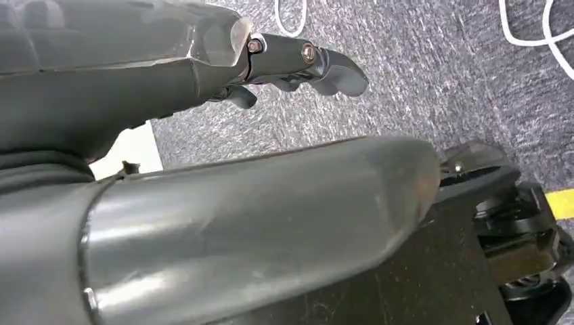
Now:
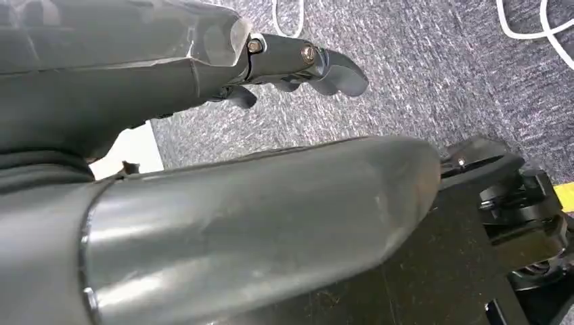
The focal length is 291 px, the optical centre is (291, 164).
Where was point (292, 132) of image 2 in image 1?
[290, 129]
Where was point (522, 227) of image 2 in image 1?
[516, 240]
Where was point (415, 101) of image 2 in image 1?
[414, 104]
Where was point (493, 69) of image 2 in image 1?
[493, 74]
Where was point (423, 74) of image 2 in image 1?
[423, 76]
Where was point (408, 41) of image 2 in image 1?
[410, 43]
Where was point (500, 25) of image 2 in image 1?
[502, 30]
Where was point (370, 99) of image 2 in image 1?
[370, 99]
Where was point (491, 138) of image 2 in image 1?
[488, 143]
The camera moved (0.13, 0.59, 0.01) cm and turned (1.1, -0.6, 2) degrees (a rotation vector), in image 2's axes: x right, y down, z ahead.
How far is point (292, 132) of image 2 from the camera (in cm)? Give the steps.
Same point in image 1: (290, 129)
Lens distortion: small
Without the rotation = (290, 129) rotated by (-1.1, 0.6, -2) degrees = (292, 135)
Shift in y = 135 − 132 = 3 px, too small to triangulate
Depth by eye ≈ 67.9 cm
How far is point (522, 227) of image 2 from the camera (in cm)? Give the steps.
Same point in image 1: (516, 240)
Lens distortion: small
Without the rotation = (516, 240) rotated by (-1.1, 0.6, -2) degrees = (525, 239)
Shift in y = 239 − 227 = 12 px
Pixels from centre = 239 − 164 = 75 px
Depth = (focal length × move down − pixels from centre × move ahead) / shift = (291 × 0.59 − 75 × 0.01) / 12 = (171.69 − 0.75) / 12 = 170.94 / 12 = 14.2 cm
